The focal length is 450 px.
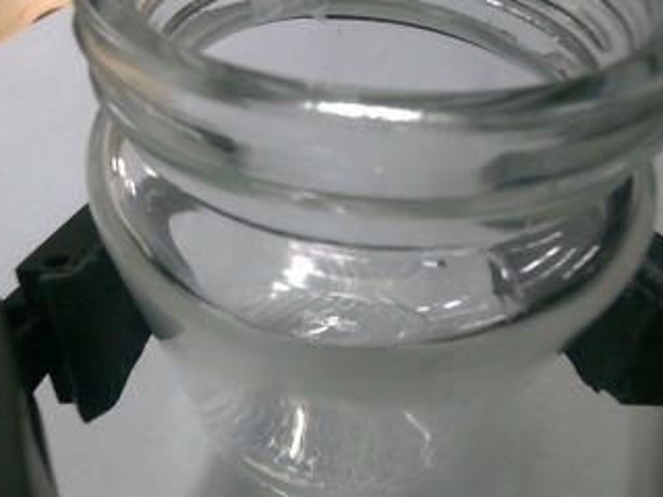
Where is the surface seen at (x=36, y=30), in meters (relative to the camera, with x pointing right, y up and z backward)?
(-0.192, 0.142, -0.283)

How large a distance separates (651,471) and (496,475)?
5.4 cm

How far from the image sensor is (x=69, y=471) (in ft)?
0.453

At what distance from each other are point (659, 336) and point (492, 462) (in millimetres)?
95

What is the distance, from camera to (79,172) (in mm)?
212

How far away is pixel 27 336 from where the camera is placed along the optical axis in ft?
0.228

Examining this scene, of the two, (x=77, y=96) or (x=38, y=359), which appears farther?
(x=77, y=96)

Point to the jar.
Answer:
(371, 257)

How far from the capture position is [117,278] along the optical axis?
0.267 ft

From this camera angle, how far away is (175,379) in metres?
0.159

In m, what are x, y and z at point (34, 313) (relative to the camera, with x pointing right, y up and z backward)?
(-0.049, -0.011, -0.072)

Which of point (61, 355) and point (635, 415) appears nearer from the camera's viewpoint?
point (61, 355)

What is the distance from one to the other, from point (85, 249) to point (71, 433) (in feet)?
0.334

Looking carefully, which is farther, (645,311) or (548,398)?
(548,398)

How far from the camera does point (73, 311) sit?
2.80 inches

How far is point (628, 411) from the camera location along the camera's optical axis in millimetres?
168

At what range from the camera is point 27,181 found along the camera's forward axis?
0.677ft

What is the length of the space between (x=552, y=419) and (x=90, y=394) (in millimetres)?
153
